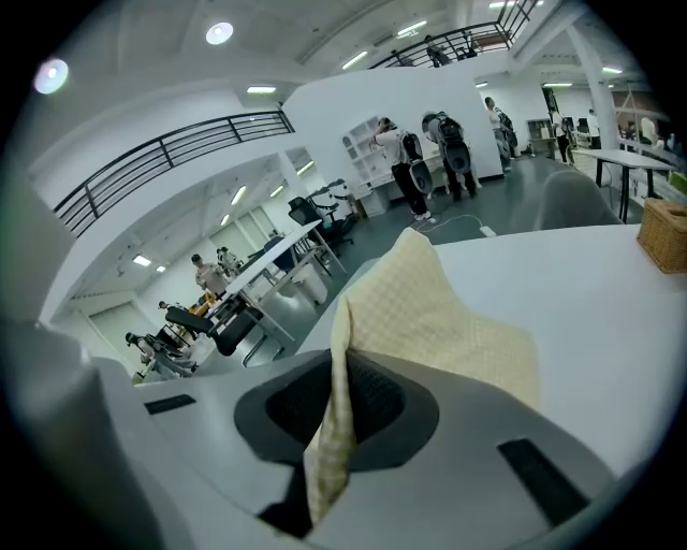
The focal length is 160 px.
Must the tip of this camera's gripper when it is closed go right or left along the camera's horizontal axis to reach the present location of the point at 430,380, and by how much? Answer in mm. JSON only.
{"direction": "right", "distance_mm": 49}

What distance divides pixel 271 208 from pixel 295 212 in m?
3.998

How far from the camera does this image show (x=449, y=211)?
2.071 meters

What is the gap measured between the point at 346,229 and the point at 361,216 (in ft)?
2.083

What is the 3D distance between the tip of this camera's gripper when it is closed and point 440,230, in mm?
2167

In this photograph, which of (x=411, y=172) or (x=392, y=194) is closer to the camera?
(x=411, y=172)

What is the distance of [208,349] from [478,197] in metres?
5.676

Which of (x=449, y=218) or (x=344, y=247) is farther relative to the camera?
(x=344, y=247)

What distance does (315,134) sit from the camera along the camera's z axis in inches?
126.06

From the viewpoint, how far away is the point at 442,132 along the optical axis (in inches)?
62.23

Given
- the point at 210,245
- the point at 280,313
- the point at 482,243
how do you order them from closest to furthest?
1. the point at 482,243
2. the point at 280,313
3. the point at 210,245

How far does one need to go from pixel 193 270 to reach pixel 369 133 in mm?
7355

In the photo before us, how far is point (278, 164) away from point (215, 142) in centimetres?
149.6

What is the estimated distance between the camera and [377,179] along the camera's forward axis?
9.664ft

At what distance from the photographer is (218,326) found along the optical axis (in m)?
1.047

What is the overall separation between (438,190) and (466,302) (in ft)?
11.495

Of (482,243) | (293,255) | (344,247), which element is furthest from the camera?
(344,247)

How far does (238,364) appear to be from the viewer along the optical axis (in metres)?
1.631

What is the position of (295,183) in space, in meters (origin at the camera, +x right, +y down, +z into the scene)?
(-1.125, -2.062, 3.435)

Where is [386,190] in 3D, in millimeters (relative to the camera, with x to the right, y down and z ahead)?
(995, -1868, 3460)

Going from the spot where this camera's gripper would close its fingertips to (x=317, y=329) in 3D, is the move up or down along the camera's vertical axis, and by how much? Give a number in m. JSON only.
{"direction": "down", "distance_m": 0.092}

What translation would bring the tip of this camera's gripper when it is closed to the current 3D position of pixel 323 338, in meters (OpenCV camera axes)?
(-0.039, 0.101, 0.246)

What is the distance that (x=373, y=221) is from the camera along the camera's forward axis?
319.9 centimetres

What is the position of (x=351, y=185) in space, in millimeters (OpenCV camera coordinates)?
(185, -2085, 3653)

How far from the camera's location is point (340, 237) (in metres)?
3.012

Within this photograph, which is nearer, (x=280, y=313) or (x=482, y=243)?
(x=482, y=243)

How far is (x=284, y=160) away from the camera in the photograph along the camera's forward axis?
10.555 ft
